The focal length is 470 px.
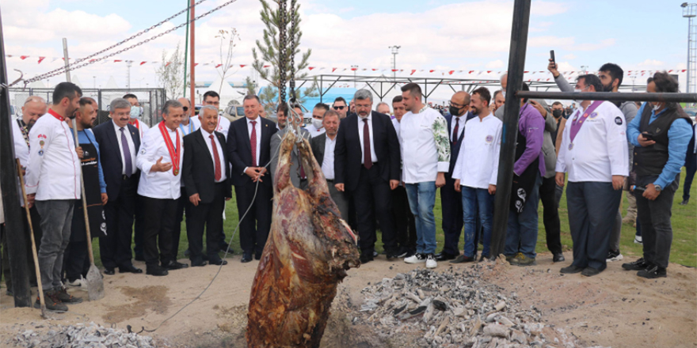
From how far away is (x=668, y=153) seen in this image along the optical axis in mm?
5457

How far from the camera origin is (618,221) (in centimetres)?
666

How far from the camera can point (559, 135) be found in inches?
305

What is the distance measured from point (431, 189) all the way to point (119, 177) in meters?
4.38

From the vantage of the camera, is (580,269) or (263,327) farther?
(580,269)

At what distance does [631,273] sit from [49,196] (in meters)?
6.80

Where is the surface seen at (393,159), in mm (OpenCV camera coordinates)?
(672, -220, 7090)

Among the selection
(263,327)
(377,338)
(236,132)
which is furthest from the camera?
(236,132)

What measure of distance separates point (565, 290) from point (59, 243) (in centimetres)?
567

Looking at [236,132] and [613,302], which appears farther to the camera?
[236,132]

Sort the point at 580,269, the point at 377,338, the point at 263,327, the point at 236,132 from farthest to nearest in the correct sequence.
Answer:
the point at 236,132, the point at 580,269, the point at 377,338, the point at 263,327

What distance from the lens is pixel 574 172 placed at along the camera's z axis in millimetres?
5836

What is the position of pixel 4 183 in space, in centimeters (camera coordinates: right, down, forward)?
(-362, 10, 496)

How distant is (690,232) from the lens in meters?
9.12

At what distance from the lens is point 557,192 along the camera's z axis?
7742mm

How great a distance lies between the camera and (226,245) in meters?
8.18

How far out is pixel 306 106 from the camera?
25.3m

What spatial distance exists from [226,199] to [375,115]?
2739mm

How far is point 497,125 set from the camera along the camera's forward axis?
6492 mm

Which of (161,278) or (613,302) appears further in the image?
(161,278)

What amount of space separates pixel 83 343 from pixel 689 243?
30.1 ft

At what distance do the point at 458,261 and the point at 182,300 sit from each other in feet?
12.4

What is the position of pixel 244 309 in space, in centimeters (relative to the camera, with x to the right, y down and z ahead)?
(-121, 158, 548)
